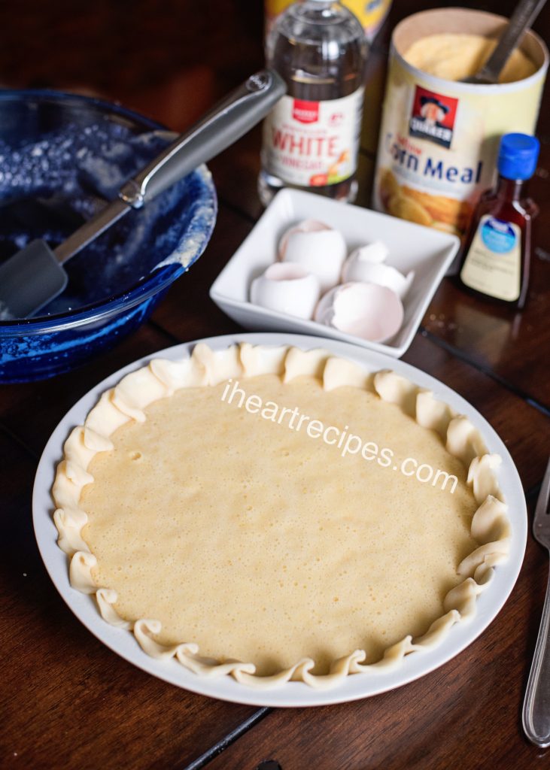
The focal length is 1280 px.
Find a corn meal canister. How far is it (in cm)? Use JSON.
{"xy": [449, 115], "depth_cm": 81.5}
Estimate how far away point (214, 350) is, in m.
0.762
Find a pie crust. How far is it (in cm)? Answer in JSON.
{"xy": [287, 371], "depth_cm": 75.4}
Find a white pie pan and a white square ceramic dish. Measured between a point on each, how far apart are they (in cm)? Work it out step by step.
White pie pan: at (283, 692), depth ~ 60.9 cm
White square ceramic dish: at (356, 233), depth ~ 85.6 cm
Difference in the image plane ~ 25.3 cm
Depth difference = 85.6 - 60.9 = 24.7 cm
Straight-line distance = sqrt(difference in the image plane**2 + depth difference**2) = sqrt(25.3**2 + 24.7**2) = 35.4 cm
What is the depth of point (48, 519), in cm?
66.8
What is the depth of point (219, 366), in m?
0.755
